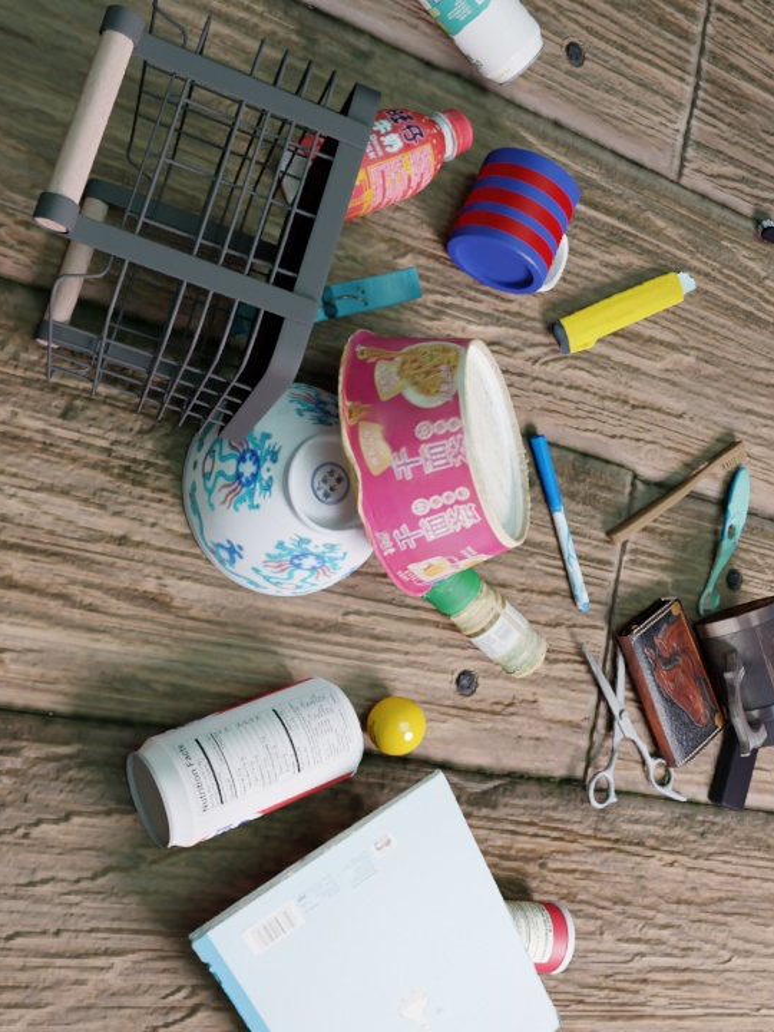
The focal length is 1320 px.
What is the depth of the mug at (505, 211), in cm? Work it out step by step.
Edge pixels: (548, 158), (489, 287)
True size ≈ 10.5 cm
Size in the image = √((548 − 489)² + (287 − 158)²) = 142 px
Distance from the camera = focal length × true size ÷ size in the image = 1320 × 10.5 ÷ 142 = 97.6 cm
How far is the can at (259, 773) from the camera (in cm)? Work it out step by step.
Edge pixels: (134, 807), (356, 712)
True size ≈ 15.1 cm
Size in the image = √((356 − 134)² + (807 − 712)²) = 241 px
Distance from the camera = focal length × true size ÷ size in the image = 1320 × 15.1 ÷ 241 = 82.7 cm
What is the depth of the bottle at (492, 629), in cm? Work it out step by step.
Edge pixels: (444, 579), (537, 669)
True size ≈ 9.4 cm
Size in the image = √((537 − 444)² + (669 − 579)²) = 129 px
Distance from the camera = focal length × true size ÷ size in the image = 1320 × 9.4 ÷ 129 = 96.2 cm
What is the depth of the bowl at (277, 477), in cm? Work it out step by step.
Edge pixels: (291, 384), (338, 582)
True size ≈ 13.2 cm
Size in the image = √((338 − 291)² + (582 − 384)²) = 204 px
Distance from the camera = focal length × true size ÷ size in the image = 1320 × 13.2 ÷ 204 = 85.4 cm
